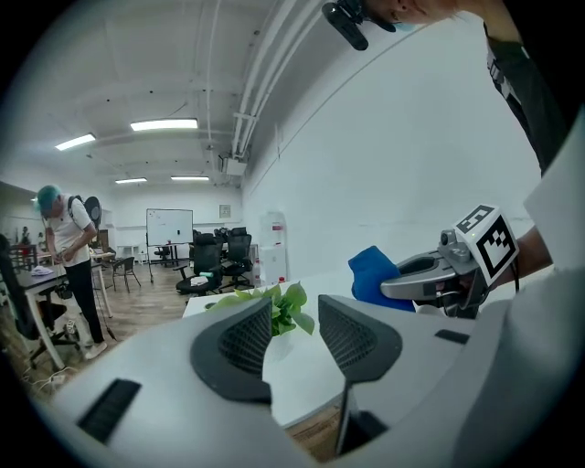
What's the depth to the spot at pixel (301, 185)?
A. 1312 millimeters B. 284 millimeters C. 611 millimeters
A

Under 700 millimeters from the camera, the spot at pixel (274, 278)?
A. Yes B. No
B

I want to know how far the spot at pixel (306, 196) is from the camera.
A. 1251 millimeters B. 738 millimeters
A

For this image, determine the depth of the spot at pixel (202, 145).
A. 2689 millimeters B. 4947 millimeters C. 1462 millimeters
A

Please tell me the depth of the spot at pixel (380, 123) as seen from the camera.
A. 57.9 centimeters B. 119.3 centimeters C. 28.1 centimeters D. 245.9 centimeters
A

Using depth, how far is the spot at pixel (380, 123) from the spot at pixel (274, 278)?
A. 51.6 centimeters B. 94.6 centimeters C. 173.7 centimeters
C

